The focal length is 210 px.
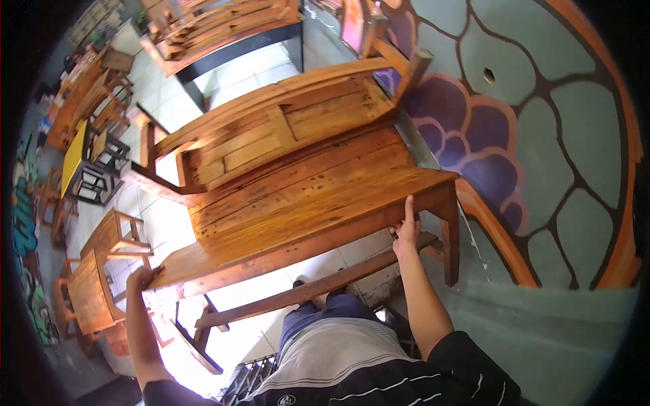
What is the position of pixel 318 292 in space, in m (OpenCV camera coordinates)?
(-0.039, 0.259, 0.617)

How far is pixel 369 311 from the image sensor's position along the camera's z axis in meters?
0.73

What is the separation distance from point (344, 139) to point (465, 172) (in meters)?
0.50

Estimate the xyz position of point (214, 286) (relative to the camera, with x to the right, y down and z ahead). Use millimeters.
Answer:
(-279, 186, 420)

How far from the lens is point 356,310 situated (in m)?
0.70

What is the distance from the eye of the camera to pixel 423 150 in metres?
0.81

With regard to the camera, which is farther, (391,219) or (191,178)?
(191,178)

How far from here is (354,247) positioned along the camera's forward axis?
57.46 inches

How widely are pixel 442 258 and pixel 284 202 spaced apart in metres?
0.61

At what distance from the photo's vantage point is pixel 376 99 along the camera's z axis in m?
0.85

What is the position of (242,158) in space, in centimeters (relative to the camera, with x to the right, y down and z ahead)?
(-37.1, -21.3, 80.2)

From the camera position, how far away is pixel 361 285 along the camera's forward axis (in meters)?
1.45

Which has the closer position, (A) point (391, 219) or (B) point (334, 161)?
(A) point (391, 219)

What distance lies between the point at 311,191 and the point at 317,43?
1.13 m

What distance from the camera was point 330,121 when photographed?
821mm

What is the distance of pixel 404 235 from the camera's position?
465 millimetres

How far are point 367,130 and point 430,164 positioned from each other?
31.1cm

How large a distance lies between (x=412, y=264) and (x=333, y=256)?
1085mm

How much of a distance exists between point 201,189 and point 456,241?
92.5 cm

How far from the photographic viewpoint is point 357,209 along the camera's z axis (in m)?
0.47
